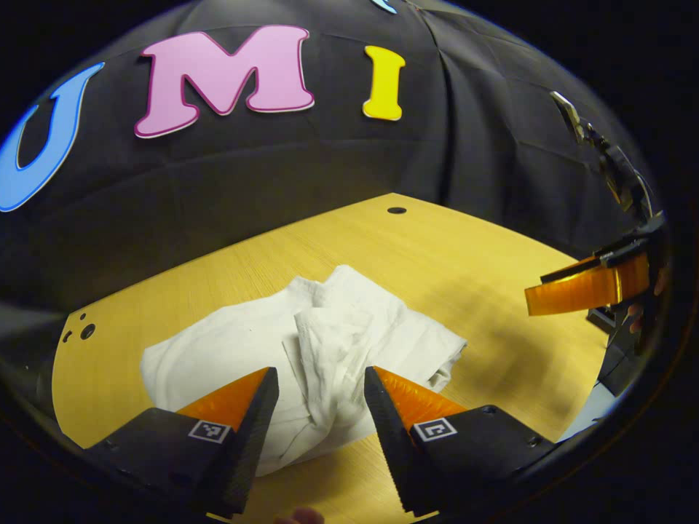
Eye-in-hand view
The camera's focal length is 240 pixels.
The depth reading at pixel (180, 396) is 14.6 cm.
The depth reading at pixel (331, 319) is 20.8 cm.
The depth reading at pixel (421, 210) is 62.7 cm.
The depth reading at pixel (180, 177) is 32.5 cm.
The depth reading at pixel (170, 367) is 17.3 cm.
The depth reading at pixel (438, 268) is 38.9 cm.
